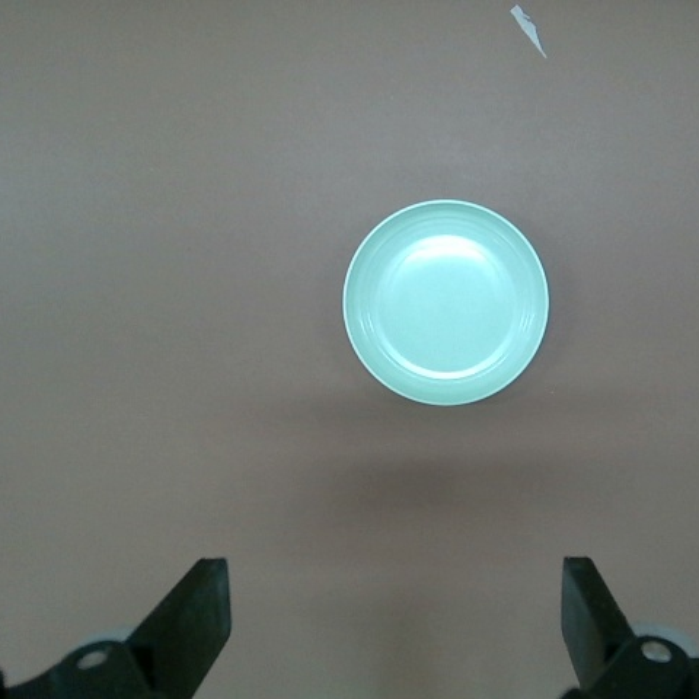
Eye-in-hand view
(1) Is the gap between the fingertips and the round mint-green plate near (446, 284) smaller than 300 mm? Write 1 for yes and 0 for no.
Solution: 0
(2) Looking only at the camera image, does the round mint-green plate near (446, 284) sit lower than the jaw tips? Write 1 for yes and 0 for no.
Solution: 0
